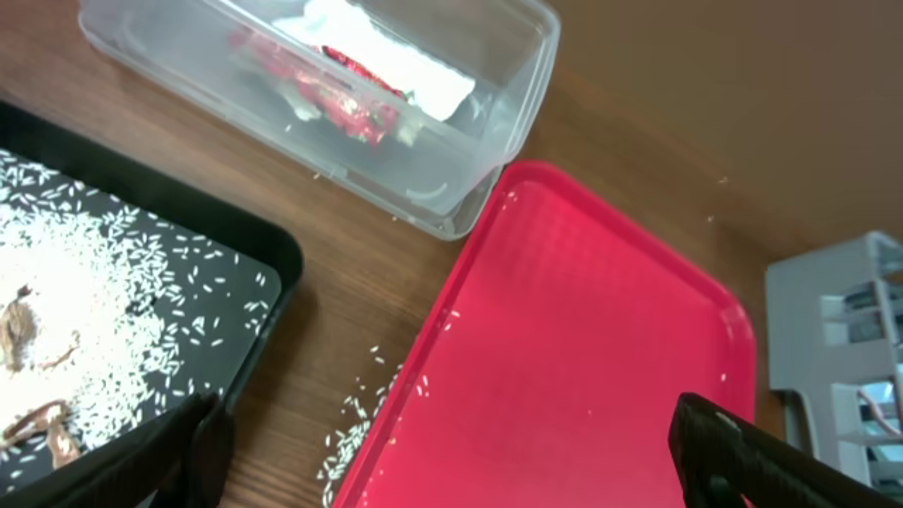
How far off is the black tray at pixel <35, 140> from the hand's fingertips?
approximately 31 centimeters
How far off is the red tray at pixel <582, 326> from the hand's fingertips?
approximately 31 centimeters
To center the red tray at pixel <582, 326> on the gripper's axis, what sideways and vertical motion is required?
right 11 centimeters and down 15 centimeters
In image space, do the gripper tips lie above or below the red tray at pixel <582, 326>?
below
